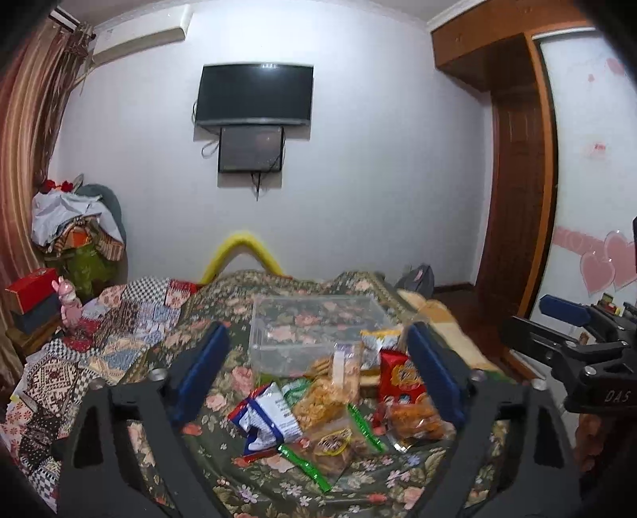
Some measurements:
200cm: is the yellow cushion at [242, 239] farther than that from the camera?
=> no
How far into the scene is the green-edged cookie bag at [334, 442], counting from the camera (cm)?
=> 20.8cm
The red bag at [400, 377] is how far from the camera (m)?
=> 0.289m
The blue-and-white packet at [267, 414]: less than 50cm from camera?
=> yes
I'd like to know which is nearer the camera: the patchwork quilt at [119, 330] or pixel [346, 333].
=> pixel [346, 333]
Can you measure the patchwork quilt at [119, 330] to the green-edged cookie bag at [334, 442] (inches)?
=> 33.4in
